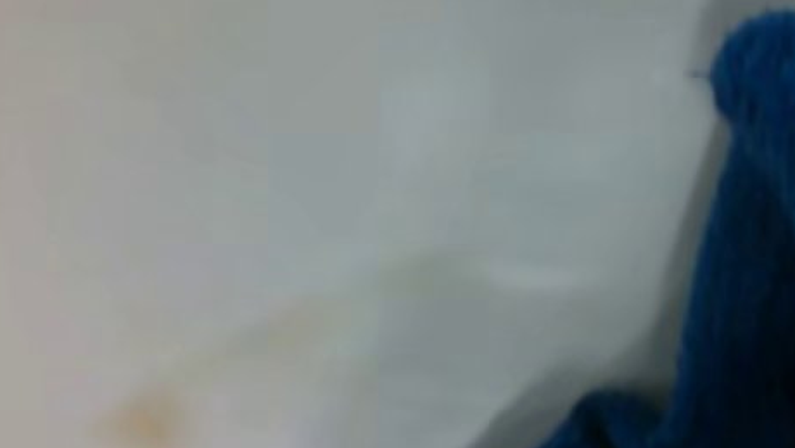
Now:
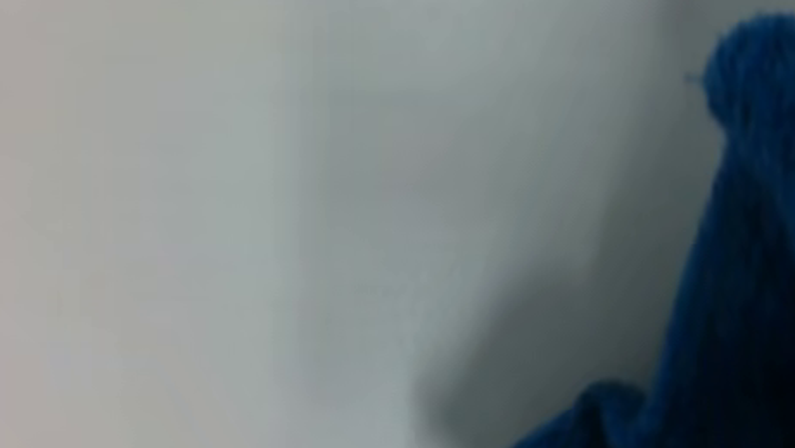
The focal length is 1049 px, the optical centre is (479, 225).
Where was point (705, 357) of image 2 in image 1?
moved
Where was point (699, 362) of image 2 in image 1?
moved
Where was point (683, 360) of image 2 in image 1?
moved
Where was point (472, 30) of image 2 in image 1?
out of view
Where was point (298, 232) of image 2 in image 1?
out of view
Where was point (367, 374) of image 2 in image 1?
out of view
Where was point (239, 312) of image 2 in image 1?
out of view
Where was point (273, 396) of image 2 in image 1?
out of view
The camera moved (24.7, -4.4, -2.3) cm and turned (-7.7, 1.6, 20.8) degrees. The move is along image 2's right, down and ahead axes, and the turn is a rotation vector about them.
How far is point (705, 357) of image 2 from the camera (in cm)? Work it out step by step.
In image 1: it moved, so can't triangulate
Depth ≈ 12.8 cm
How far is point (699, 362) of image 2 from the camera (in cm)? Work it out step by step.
In image 1: it moved, so can't triangulate
Depth ≈ 12.8 cm
